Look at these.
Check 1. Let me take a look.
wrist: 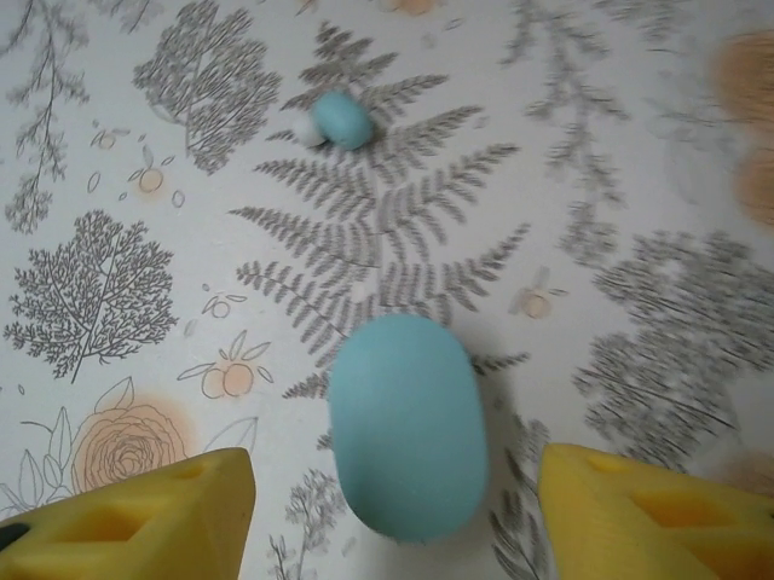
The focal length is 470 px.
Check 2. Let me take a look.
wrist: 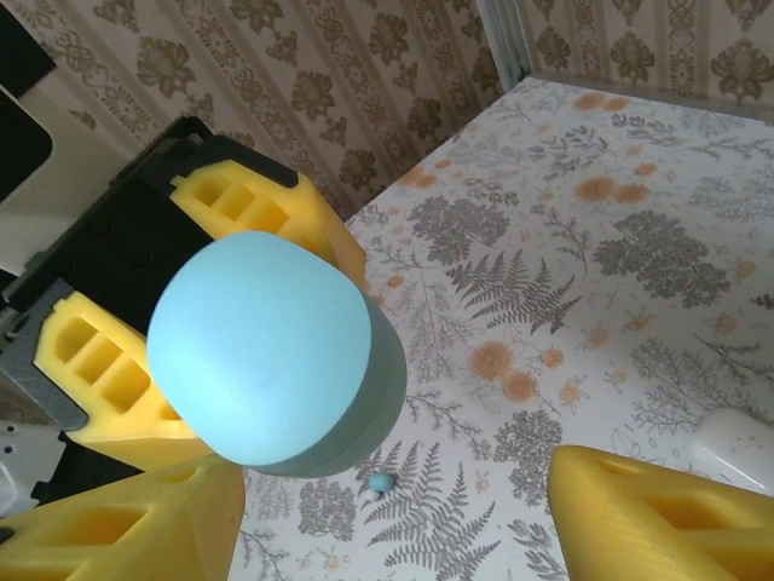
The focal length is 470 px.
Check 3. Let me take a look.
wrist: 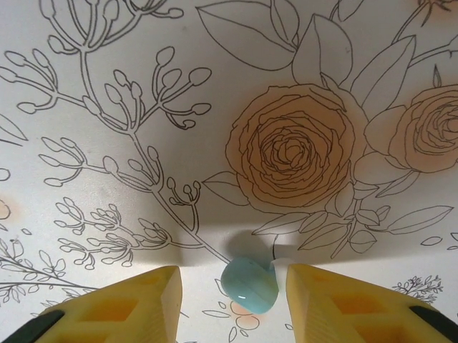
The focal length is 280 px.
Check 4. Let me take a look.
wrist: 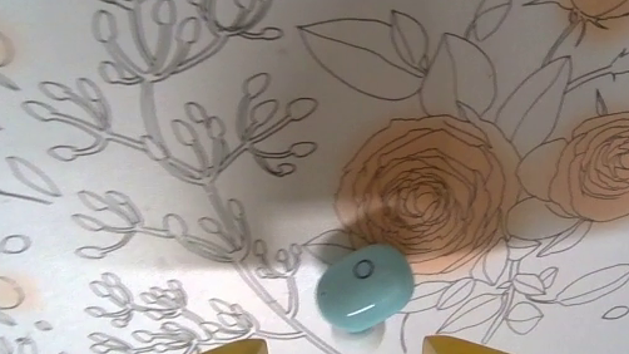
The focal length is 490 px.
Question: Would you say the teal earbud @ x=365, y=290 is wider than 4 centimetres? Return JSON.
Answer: {"answer": false}

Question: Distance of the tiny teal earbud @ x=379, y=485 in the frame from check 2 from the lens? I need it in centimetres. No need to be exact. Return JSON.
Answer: {"answer_cm": 41}

